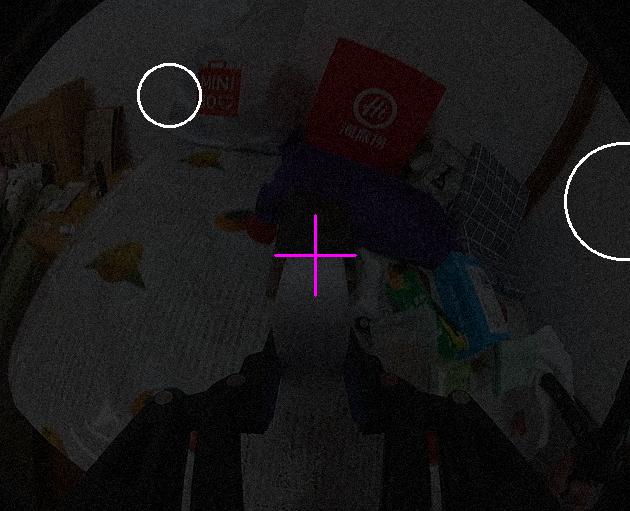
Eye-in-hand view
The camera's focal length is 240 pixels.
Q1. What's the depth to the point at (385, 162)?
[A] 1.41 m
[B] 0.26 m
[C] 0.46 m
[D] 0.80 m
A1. C

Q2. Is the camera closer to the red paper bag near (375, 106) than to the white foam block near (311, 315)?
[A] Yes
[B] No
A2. B

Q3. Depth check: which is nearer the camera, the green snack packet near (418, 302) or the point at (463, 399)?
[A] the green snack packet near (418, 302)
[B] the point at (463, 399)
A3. B

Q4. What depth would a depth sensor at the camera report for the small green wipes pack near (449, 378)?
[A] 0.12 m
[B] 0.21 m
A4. B

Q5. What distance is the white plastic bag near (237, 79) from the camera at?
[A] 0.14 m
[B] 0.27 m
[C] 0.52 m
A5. B

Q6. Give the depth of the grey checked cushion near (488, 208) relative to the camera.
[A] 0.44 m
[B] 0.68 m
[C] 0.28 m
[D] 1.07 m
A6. A

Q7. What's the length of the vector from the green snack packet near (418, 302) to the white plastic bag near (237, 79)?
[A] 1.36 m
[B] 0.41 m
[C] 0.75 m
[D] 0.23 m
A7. B

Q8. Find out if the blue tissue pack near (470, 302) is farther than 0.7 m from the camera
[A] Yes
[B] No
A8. B

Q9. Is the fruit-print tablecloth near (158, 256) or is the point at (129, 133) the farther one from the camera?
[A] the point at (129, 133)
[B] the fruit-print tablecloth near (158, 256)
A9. A

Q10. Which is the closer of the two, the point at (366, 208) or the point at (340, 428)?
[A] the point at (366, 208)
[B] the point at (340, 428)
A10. B

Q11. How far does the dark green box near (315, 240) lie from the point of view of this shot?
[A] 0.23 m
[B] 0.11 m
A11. A

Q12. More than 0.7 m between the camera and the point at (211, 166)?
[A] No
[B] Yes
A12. A

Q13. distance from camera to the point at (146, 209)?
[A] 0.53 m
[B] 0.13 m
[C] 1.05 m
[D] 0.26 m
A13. D

